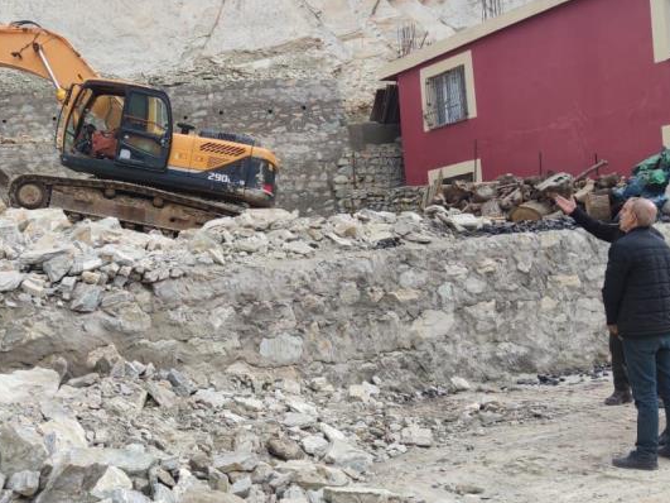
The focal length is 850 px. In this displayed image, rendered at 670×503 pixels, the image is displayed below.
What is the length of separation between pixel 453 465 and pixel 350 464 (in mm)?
586

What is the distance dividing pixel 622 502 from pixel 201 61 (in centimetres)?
1978

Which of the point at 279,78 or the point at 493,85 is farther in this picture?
the point at 279,78

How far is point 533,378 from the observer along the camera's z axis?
23.2 feet

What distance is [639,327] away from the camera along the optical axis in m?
4.50

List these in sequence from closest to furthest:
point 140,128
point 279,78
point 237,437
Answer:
point 237,437
point 140,128
point 279,78

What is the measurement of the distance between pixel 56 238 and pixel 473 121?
33.2ft

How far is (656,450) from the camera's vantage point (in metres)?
4.62

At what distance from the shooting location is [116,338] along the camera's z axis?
579 cm

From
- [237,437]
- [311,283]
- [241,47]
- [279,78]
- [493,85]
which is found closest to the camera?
[237,437]

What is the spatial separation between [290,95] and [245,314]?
505 inches

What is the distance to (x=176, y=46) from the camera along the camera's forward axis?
22.5 metres

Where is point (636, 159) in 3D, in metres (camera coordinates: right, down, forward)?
(4.38, -1.34, 13.00)

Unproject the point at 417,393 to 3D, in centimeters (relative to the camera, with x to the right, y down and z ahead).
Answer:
(61, 108, 656)

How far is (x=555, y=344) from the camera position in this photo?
737 centimetres

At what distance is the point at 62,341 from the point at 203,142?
6.08 meters

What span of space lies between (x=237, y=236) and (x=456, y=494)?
3482 millimetres

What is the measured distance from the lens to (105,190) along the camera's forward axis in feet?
36.3

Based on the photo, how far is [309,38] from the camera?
23079 mm

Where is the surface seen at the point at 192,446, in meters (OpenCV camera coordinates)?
(-0.78, 1.07, 4.61)

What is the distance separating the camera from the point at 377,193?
17.9 meters

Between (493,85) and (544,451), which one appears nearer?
(544,451)

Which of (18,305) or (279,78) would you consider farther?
(279,78)
